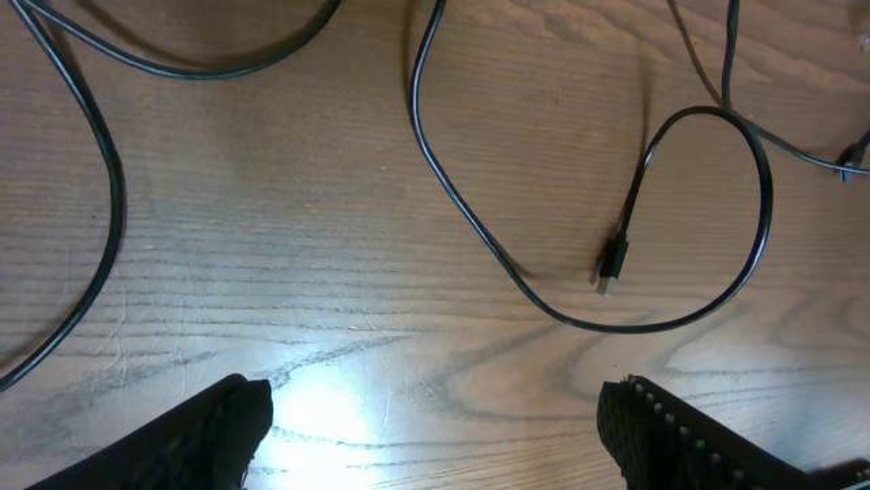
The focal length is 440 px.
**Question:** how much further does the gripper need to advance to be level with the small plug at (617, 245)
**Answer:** about 20.6cm

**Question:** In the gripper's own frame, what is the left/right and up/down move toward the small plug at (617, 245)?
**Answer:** right by 12.5cm, down by 6.3cm

